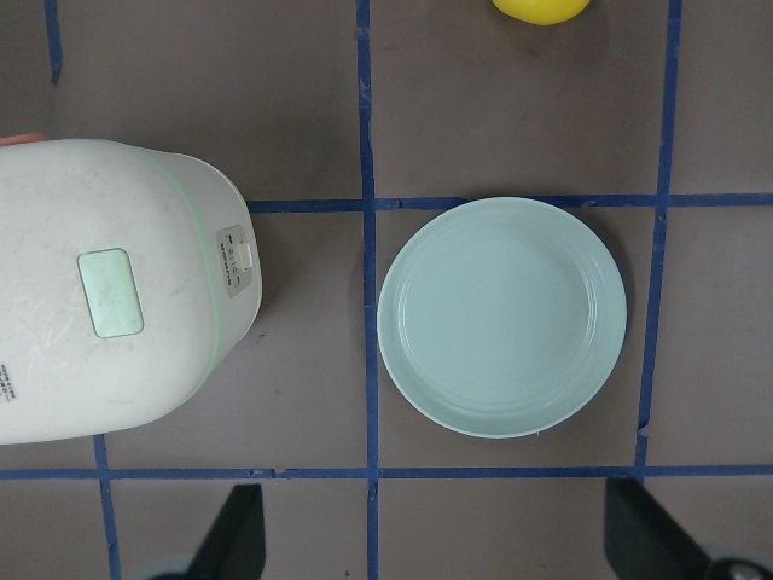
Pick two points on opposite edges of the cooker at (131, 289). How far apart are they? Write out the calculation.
True size ≈ 15.3 cm
Edges: (131, 146), (131, 425)
Size in the image = 425 - 146 = 279 px
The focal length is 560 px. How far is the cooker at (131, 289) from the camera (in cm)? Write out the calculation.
Distance = focal length × true size / size in the image = 560 × 15.3 / 279 = 30.7 cm
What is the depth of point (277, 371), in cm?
49.0
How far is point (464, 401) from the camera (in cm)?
48.1
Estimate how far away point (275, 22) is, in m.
0.43
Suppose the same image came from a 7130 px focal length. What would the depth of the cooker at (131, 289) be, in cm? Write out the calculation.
Distance = focal length × true size / size in the image = 7130 × 15.3 / 279 = 391.0 cm
